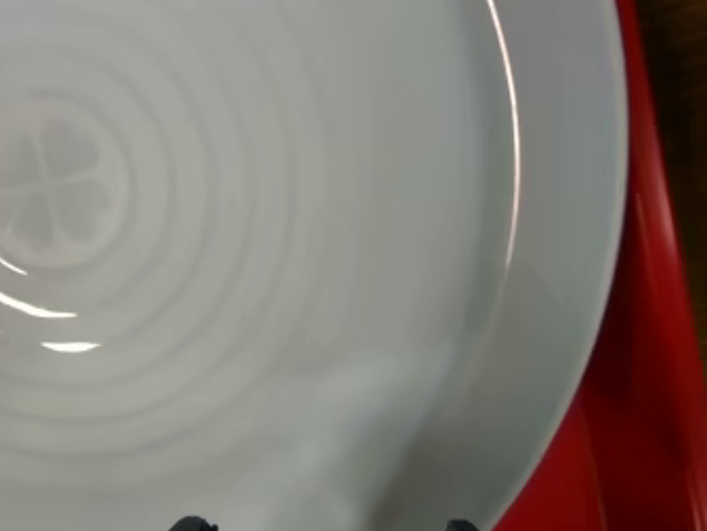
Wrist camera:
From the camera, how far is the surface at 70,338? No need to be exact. 13 centimeters
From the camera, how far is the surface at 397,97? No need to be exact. 12 centimeters
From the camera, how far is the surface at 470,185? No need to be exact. 12 centimeters
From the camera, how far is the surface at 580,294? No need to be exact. 11 centimeters
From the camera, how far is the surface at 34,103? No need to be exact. 12 centimeters
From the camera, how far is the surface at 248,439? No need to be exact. 13 centimeters
